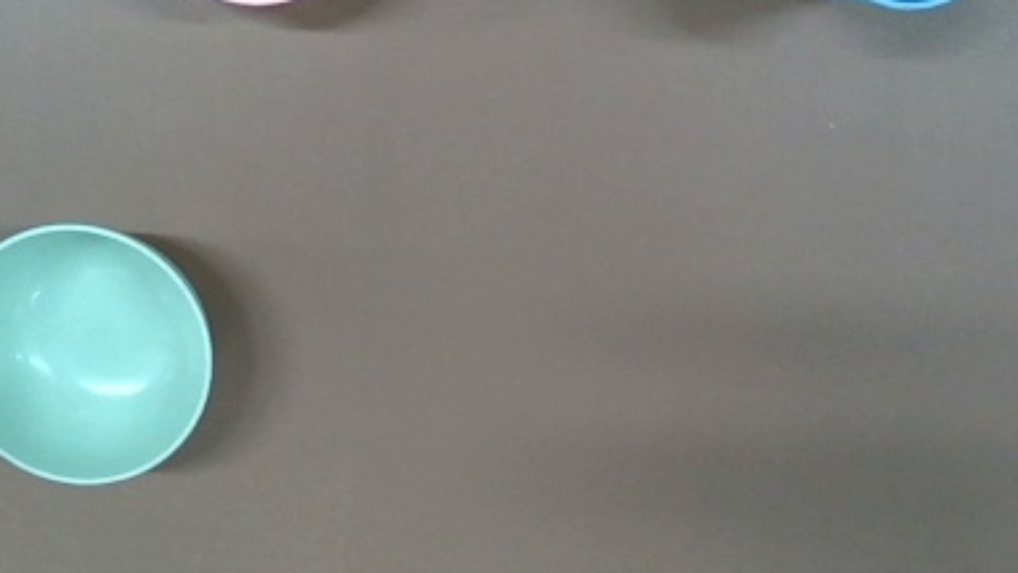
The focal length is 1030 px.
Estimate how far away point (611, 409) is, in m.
0.57
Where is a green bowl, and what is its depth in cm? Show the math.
Location: (75, 335)
Edges: (78, 226), (78, 484)
Size in pixels = 484 − 226 = 258 px
Real size ≈ 13.6 cm
Depth = focal length × real size ÷ size in pixels = 1030 × 13.6 ÷ 258 = 54.3 cm
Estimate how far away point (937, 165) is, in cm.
54.1
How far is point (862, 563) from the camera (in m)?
0.58
